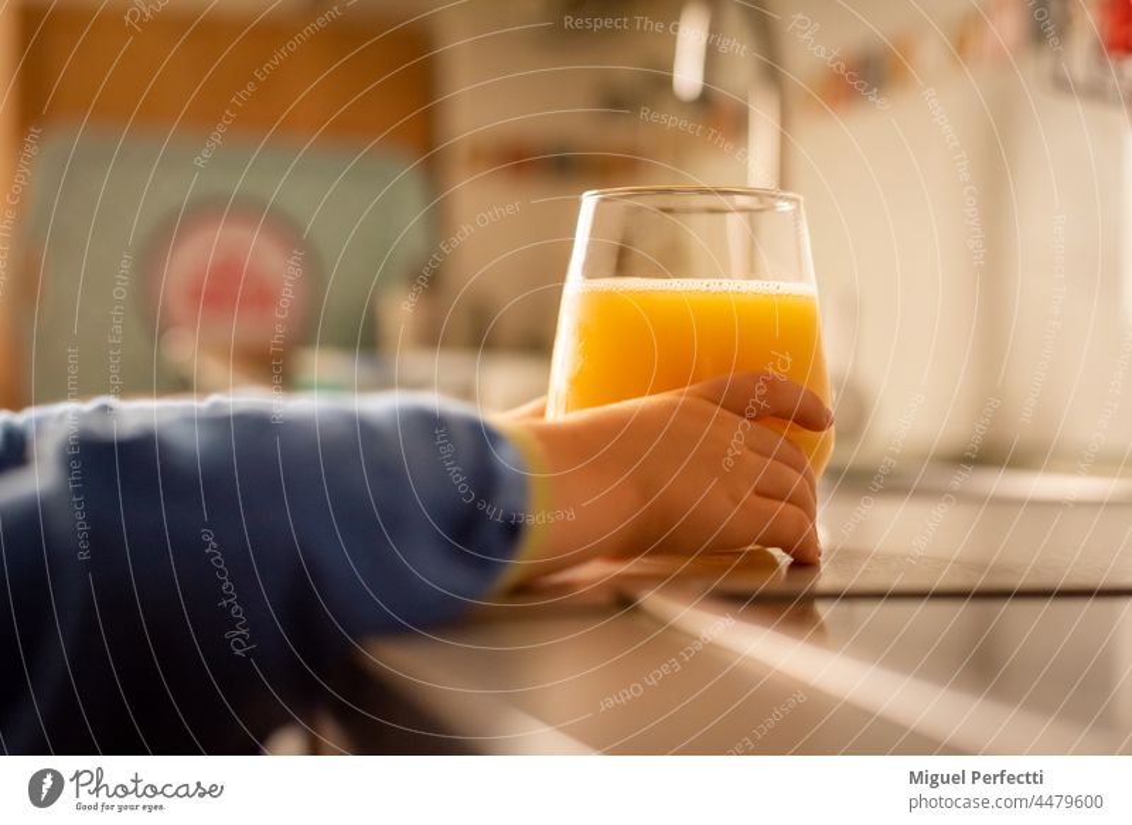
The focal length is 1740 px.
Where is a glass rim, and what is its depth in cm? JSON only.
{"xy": [694, 190], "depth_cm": 54.0}
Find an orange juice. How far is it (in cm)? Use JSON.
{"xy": [686, 343], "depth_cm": 54.5}
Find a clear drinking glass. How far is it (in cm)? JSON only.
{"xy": [689, 297], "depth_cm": 54.4}
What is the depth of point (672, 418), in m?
0.516
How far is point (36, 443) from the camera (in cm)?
44.5
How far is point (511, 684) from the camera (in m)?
0.416
